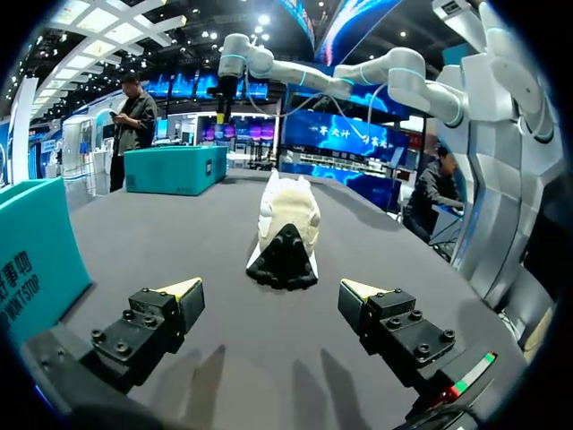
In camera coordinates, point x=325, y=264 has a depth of 27.6 centimetres.
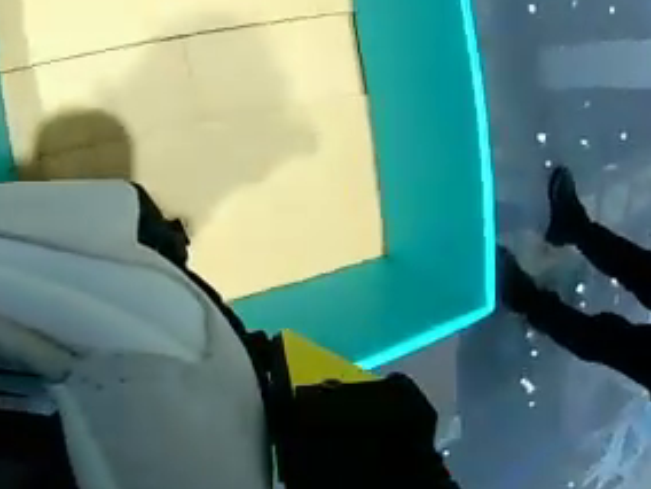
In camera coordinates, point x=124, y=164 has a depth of 32.6 centimetres.
